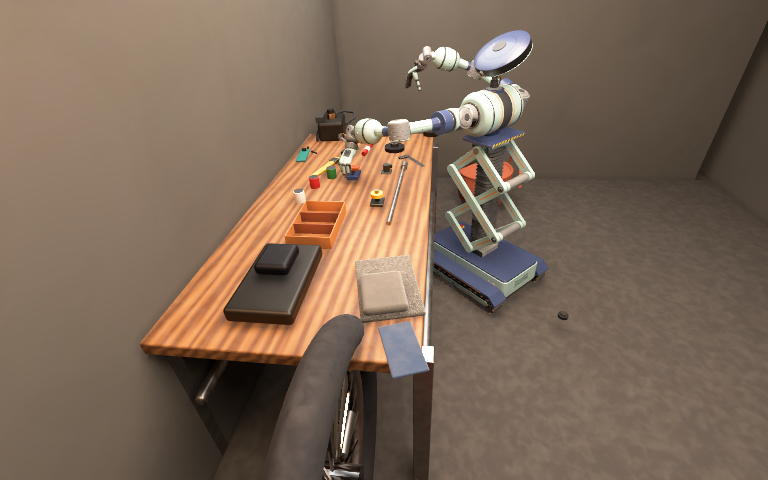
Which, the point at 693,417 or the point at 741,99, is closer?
the point at 693,417

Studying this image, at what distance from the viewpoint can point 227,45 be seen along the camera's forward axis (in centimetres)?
153.1

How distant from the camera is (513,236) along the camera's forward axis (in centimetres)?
283.6

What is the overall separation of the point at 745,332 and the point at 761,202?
1.466 m

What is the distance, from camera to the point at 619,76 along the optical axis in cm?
302.3

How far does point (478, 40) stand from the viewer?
9.849 feet

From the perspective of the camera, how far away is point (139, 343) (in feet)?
3.676

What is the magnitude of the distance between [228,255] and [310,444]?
3.095 feet

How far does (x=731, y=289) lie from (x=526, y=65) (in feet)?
6.854

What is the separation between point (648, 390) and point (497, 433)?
0.764m

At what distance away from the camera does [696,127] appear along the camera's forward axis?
10.389 ft

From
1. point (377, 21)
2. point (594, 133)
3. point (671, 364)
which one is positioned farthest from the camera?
point (594, 133)

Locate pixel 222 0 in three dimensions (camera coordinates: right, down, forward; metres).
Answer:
(-0.629, -0.933, 1.485)

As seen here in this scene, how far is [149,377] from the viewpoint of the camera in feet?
3.824

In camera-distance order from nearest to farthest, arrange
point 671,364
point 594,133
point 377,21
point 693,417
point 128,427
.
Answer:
point 128,427, point 693,417, point 671,364, point 377,21, point 594,133

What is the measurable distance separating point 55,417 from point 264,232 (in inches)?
34.44

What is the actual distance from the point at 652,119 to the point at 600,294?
1.845m

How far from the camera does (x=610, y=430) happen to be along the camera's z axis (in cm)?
162.6

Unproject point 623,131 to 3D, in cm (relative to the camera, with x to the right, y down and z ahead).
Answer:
(204.6, -92.7, 325.6)

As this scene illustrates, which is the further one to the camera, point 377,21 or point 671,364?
point 377,21

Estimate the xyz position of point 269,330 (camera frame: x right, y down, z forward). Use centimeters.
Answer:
(-34.2, 27.1, 114.0)

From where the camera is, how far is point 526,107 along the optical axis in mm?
3242

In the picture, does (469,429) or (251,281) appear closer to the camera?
(251,281)
